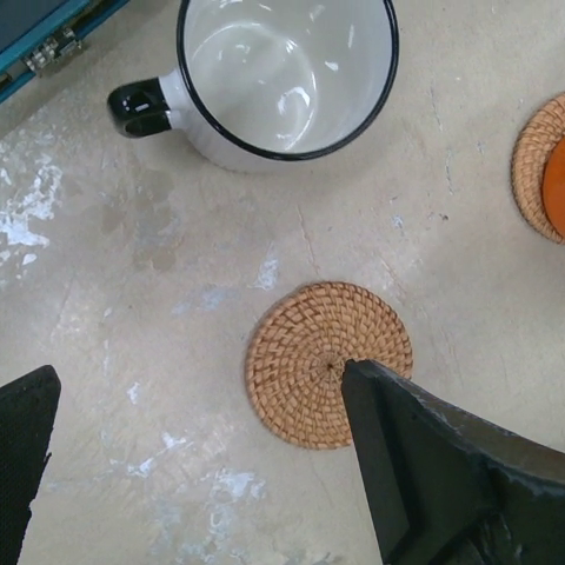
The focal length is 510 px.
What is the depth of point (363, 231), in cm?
31.1
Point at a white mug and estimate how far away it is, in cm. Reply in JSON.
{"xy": [271, 94], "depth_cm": 29.0}
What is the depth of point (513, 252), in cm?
32.9
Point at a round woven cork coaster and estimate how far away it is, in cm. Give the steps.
Location: (330, 324)
Edges: (267, 425), (380, 298)
Size in pixels = sqrt((380 - 267)**2 + (425 - 298)**2) = 170 px
True size ~ 10.5 cm
Depth = focal length * true size / size in pixels = 510 * 10.5 / 170 = 31.5 cm
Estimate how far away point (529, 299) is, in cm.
33.5
